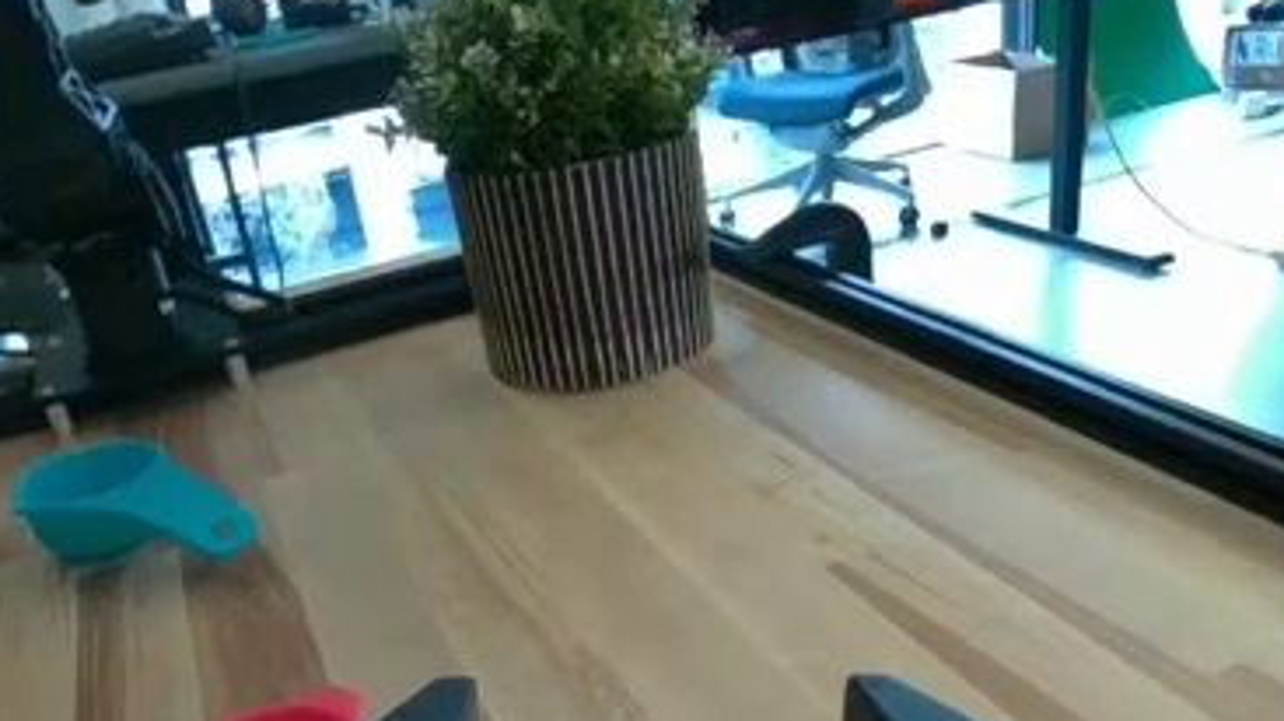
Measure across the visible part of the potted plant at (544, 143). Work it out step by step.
Physical size ≈ 13.2 cm
Edges: (430, 140), (696, 147)
Size in the image = √((696 - 430)² + (147 - 140)²) = 266 px
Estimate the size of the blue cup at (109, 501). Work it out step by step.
Physical size ≈ 9.6 cm
Edges: (15, 507), (228, 495)
Size in the image = √((228 - 15)² + (507 - 495)²) = 213 px
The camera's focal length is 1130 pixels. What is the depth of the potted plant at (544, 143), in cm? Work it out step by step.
Depth = focal length · physical size / size in the image = 1130 · 13.2 / 266 = 56.1 cm
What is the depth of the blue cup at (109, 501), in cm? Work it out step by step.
Depth = focal length · physical size / size in the image = 1130 · 9.6 / 213 = 50.9 cm
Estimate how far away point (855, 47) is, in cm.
355.2
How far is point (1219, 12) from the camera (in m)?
3.664
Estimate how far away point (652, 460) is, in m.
0.515
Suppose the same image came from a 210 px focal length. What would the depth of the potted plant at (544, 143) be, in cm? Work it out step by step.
Depth = focal length · physical size / size in the image = 210 · 13.2 / 266 = 10.4 cm
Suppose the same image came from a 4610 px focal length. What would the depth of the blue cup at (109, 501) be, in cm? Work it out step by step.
Depth = focal length · physical size / size in the image = 4610 · 9.6 / 213 = 207.8 cm
